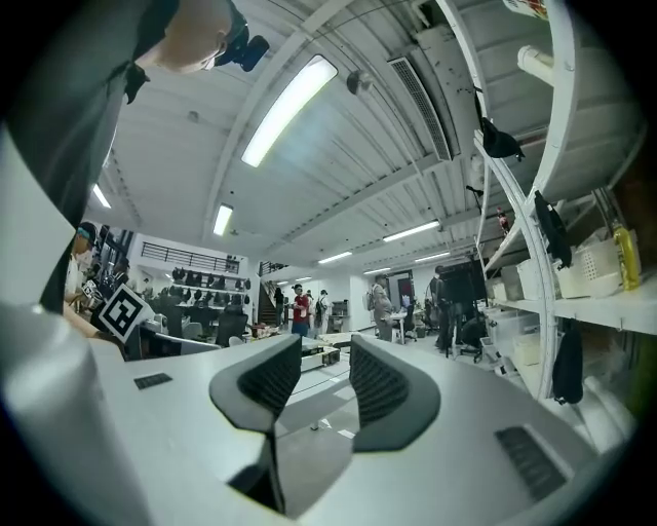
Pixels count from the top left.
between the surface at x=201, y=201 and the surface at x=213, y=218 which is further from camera the surface at x=213, y=218
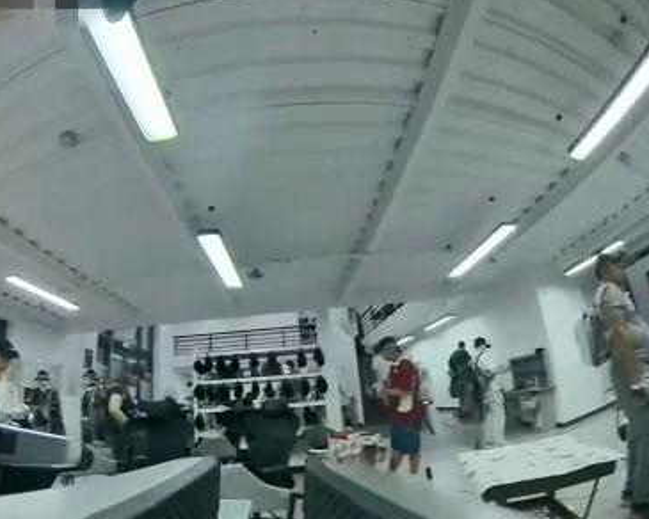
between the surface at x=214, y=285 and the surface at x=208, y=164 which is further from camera the surface at x=214, y=285
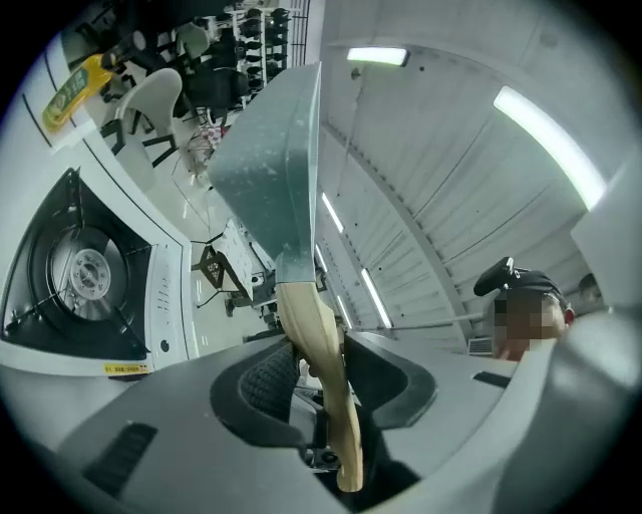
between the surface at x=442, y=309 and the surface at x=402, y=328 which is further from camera the surface at x=402, y=328
